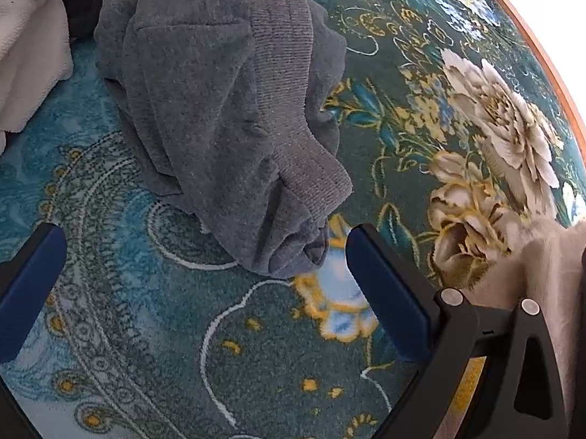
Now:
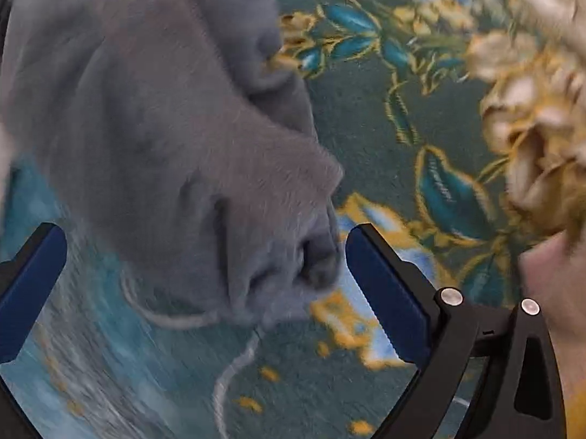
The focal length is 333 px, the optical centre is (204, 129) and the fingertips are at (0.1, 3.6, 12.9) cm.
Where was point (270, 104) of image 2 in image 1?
[312, 130]
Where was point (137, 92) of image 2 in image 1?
[257, 83]
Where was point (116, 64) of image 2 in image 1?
[253, 57]
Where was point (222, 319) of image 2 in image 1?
[238, 267]
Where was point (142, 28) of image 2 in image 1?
[278, 43]
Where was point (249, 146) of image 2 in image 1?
[305, 151]
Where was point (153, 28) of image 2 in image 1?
[285, 47]
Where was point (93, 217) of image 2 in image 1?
[182, 152]
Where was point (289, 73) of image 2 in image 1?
[331, 117]
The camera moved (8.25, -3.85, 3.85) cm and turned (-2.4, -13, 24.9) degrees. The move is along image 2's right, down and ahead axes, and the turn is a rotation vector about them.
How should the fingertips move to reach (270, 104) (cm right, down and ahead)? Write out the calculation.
Match in image 1: (312, 130)
Lens distortion: small
With the camera's turn undone = (312, 130) rotated by (2.4, 13, -24.9) degrees = (388, 48)
Disparity in x = 388 - 270 = 118 px
Pixels from centre = 388 - 204 = 184 px
Depth = (focal length * move right - pixels from centre * move ahead) / disparity = (333 * 8.25 - 184 * 3.85) / 118 = (2747.25 - 708.4) / 118 = 2038.85 / 118 = 17.3 cm
Right of the camera = (x - centre x) * depth / focal length = (270 - 204) * 17.3 / 333 = 3.4 cm
Down from the camera = (y - centre y) * depth / focal length = (104 - 129) * 17.3 / 333 = -1.3 cm
Offset = (right, down, depth) - fingertips = (3.4, -1.3, 17.3) - (0.1, 3.6, 12.9) = (3.3, -4.9, 4.4) cm
Would the fingertips close on that exact spot? no
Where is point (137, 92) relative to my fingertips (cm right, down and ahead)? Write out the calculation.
Match in image 1: (257, 83)
Lens distortion: small
With the camera's turn undone = (257, 83) rotated by (2.4, 13, -24.9) degrees = (307, 30)
Disparity in x = 307 - 137 = 170 px
Pixels from centre = 307 - 204 = 103 px
Depth = (focal length * move right - pixels from centre * move ahead) / disparity = (333 * 8.25 - 103 * 3.85) / 170 = (2747.25 - 396.55) / 170 = 2350.7 / 170 = 13.8 cm
Right of the camera = (x - centre x) * depth / focal length = (137 - 204) * 13.8 / 333 = -2.8 cm
Down from the camera = (y - centre y) * depth / focal length = (92 - 129) * 13.8 / 333 = -1.5 cm
Offset = (right, down, depth) - fingertips = (-2.8, -1.5, 13.8) - (0.1, 3.6, 12.9) = (-2.9, -5.1, 0.9) cm
Would the fingertips close on that exact spot? no
